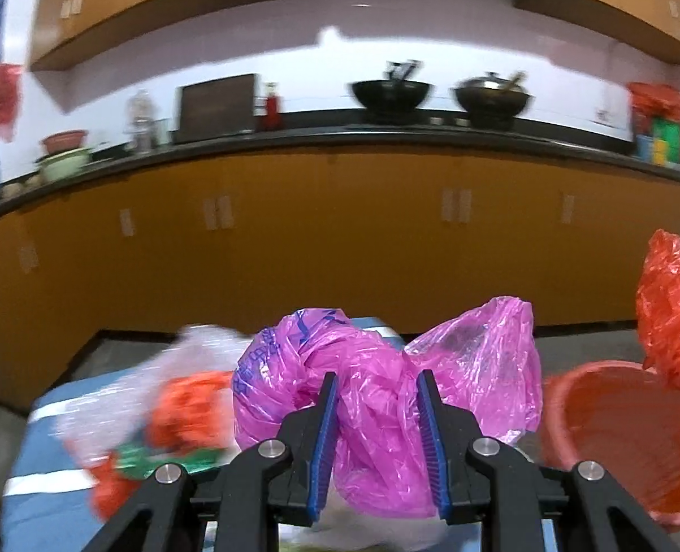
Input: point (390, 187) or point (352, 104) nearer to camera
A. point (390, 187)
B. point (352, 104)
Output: A
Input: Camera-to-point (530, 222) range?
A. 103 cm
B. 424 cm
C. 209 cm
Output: A
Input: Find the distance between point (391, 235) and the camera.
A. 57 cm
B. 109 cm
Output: B
